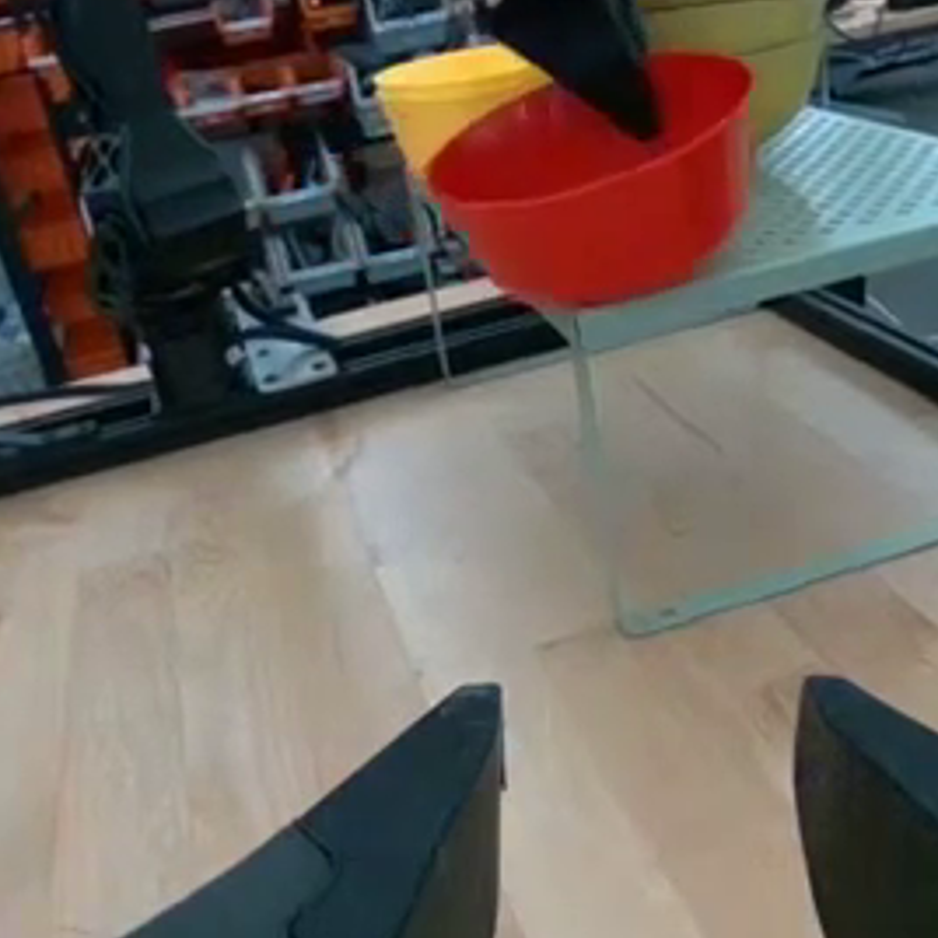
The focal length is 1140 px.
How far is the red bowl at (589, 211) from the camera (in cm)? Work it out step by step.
Real size ~ 10.2 cm
Opposite edges: (464, 230), (749, 144)
Apparent size = sqrt((749 - 464)**2 + (230 - 144)**2) = 298 px
Depth = focal length * real size / apparent size = 1140 * 10.2 / 298 = 39.0 cm
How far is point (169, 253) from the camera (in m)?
0.638
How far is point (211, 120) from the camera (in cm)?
214.0
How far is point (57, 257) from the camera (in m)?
2.531
